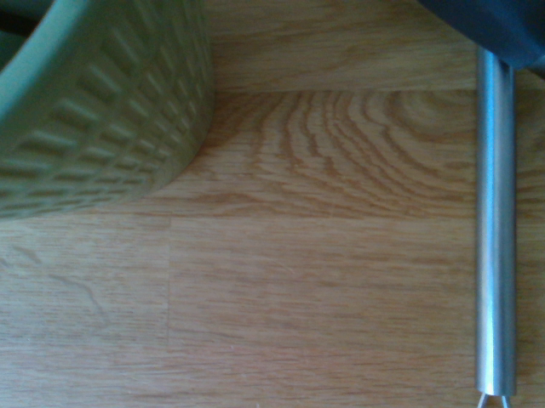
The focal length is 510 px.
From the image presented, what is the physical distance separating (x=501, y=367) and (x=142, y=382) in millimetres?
136

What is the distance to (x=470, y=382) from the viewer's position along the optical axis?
201mm

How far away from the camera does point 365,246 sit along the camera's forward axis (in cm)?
20.5

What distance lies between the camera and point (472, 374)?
201 millimetres

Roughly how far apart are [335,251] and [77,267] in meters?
0.103

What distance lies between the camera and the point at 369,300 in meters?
0.204

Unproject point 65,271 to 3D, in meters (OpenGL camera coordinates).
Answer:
(-0.083, -0.029, -0.208)

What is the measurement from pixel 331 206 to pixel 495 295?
6.9 cm

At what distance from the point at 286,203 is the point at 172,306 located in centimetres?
6.1

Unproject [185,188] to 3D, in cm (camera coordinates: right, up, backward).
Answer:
(-3.6, 0.5, -20.9)

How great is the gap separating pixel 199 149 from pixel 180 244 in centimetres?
3.9

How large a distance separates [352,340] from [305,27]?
0.127 meters

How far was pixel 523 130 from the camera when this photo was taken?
205mm

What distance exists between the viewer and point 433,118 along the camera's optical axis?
20.8 centimetres

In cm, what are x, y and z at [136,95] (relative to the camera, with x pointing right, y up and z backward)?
(-2.7, 2.0, -10.1)

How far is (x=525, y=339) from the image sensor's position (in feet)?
0.658

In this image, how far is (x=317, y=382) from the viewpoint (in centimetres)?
20.2

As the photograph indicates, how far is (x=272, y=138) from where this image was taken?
209 mm
